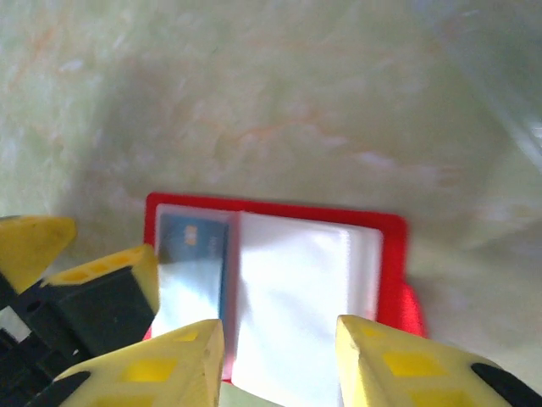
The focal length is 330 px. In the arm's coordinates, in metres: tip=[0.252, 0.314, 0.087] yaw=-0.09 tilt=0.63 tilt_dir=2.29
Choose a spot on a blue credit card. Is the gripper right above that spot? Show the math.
Blue credit card: at (192, 243)
Spot straight below the gripper: (347, 279)
Error right in the picture ≈ -0.088 m
Error up in the picture ≈ 0.013 m
Picture right, in the arm's axes = (cos(yaw), sin(yaw)) = (cos(-0.09), sin(-0.09)) = (0.996, -0.090)
Picture up, in the arm's axes = (-sin(yaw), cos(yaw)) = (0.090, 0.996)
Move = error right × picture right + error up × picture up = -0.088 × (0.996, -0.090) + 0.013 × (0.090, 0.996) = (-0.086, 0.021) m
Target = tip + move = (0.252, 0.314) + (-0.086, 0.021) = (0.166, 0.335) m
Distance to move = √((-0.086)² + 0.021²) = 0.089 m
Lined up (within 0.02 m)? 0.089 ≥ 0.02, so no
